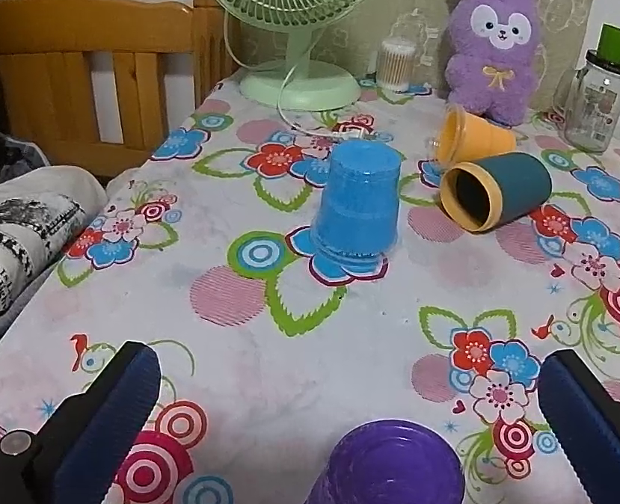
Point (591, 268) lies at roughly 37 centimeters from the camera.
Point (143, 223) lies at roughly 39 centimeters from the camera.
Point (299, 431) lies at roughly 25 centimeters from the camera.
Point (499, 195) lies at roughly 37 centimeters from the camera.
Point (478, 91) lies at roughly 59 centimeters from the camera.
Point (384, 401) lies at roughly 27 centimeters from the camera.
